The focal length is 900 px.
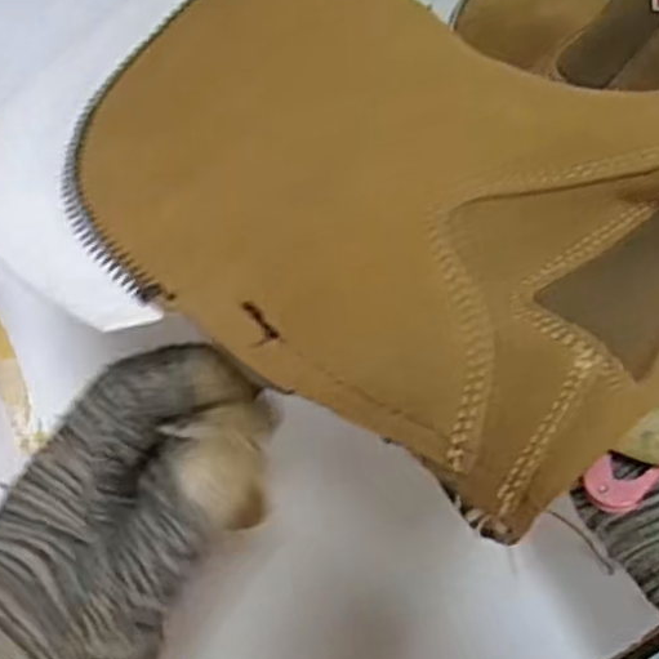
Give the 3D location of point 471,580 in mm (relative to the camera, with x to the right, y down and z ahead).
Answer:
(61, 107, 386)

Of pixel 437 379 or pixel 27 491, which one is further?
pixel 27 491

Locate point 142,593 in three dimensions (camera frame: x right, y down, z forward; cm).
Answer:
(-4.8, 6.8, 23.3)

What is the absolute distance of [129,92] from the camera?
0.975ft

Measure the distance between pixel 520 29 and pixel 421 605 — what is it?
31.3 centimetres

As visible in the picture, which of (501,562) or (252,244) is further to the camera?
(501,562)

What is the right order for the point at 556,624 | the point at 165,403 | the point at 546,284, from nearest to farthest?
the point at 546,284, the point at 165,403, the point at 556,624

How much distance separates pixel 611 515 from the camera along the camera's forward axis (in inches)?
11.72

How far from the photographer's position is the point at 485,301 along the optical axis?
23.6 cm

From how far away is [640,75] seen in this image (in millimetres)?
384

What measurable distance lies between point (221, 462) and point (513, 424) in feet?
0.25

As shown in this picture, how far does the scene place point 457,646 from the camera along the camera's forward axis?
1.230 ft

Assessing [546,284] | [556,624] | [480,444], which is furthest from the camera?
[556,624]

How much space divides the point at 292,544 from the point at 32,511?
160 mm

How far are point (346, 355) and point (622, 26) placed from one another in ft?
0.76

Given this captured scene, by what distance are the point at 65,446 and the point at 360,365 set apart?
0.296 feet

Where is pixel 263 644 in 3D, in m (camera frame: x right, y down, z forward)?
(-0.027, 0.129, 0.371)

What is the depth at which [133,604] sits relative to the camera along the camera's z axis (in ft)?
0.77

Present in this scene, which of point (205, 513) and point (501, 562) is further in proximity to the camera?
point (501, 562)

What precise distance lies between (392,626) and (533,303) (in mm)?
194

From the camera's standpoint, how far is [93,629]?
0.758 feet

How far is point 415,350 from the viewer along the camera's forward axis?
23.1 cm

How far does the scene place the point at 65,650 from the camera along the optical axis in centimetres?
22.9
